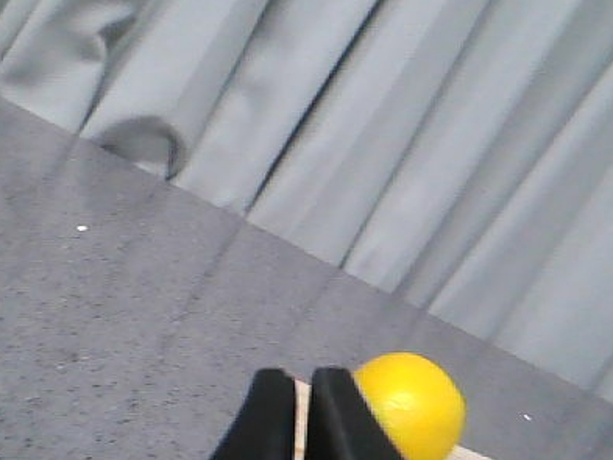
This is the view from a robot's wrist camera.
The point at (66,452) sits 12.9 inches from the camera.
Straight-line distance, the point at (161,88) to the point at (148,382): 14.2 inches.
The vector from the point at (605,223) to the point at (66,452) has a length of 28.2 inches.
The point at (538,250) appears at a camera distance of 34.1 inches.
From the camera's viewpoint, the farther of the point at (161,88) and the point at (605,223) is the point at (605,223).
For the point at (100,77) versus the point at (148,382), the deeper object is the point at (100,77).
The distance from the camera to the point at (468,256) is 33.3 inches.
